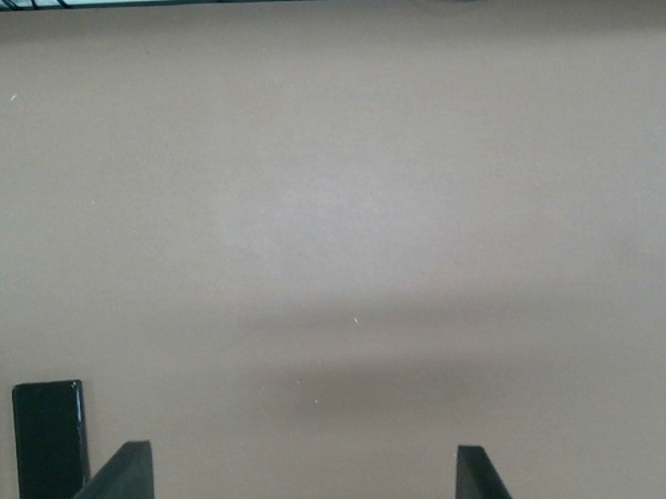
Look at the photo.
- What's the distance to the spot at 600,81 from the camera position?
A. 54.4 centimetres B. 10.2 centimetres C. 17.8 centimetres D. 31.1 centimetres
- A. 54.4 centimetres
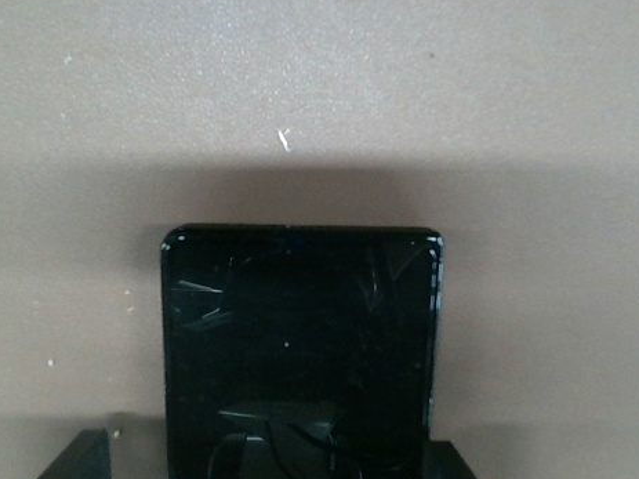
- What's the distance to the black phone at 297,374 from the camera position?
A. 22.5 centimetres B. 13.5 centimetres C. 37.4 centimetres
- B. 13.5 centimetres
